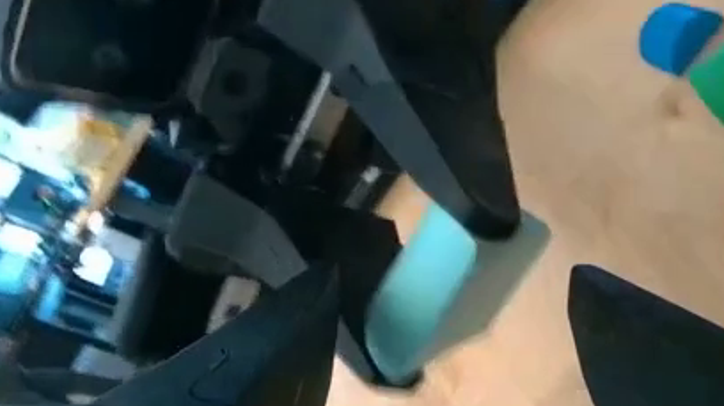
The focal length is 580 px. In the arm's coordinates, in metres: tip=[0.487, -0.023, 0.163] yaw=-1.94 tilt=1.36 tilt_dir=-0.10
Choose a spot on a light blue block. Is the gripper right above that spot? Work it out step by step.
Light blue block: pixel (424, 288)
Spot straight below the gripper: (463, 290)
Error right in the image: about 0.001 m
Error up in the image: about -0.006 m
Image right, in the arm's axes = (cos(yaw), sin(yaw)) = (cos(-1.94), sin(-1.94)) = (-0.361, -0.933)
Image up, in the arm's axes = (-sin(yaw), cos(yaw)) = (0.933, -0.361)
Move = error right * image right + error up * image up = 0.001 * (-0.361, -0.933) + (-0.006) * (0.933, -0.361) = (-0.006, 0.001) m
New position = tip + move = (0.487, -0.023) + (-0.006, 0.001) = (0.481, -0.022) m
Distance to move = sqrt((-0.006)^2 + 0.001^2) = 0.006 m
Lined up (within 0.02 m)? 0.006 < 0.02, so yes
